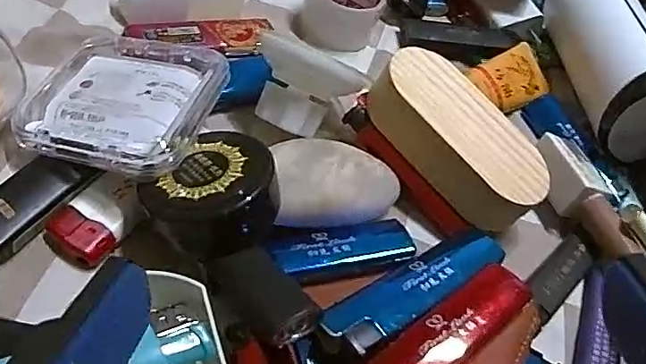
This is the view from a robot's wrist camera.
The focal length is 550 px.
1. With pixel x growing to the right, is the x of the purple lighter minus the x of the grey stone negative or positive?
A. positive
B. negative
A. positive
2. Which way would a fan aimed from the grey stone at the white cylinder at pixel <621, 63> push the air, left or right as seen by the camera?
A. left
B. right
B. right
